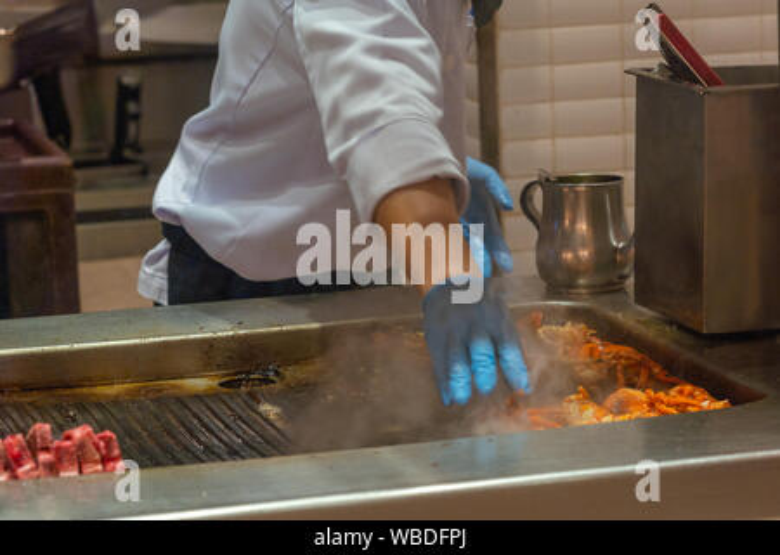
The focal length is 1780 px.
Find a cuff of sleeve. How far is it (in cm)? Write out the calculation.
Pixel: (401, 163)
Edge pixels: (345, 176), (451, 155)
Apparent size = sqrt((451 - 345)^2 + (176 - 155)^2) = 108 px
Actual size: about 15.8 cm
Distance = focal length * actual size / apparent size = 1780 * 15.8 / 108 = 260.4 cm
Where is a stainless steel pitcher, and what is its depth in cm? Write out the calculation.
Pixel: (581, 233)
Edge pixels: (560, 176), (600, 292)
Apparent size = sqrt((600 - 560)^2 + (292 - 176)^2) = 123 px
Actual size: about 21.7 cm
Distance = focal length * actual size / apparent size = 1780 * 21.7 / 123 = 314.0 cm
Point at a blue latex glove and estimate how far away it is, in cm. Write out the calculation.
Pixel: (472, 344)
Edge pixels: (442, 285), (494, 387)
Apparent size = sqrt((494 - 442)^2 + (387 - 285)^2) = 114 px
Actual size: about 17.4 cm
Distance = focal length * actual size / apparent size = 1780 * 17.4 / 114 = 271.7 cm
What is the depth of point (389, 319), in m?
3.051
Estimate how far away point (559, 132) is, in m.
4.121
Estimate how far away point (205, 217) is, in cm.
319.0
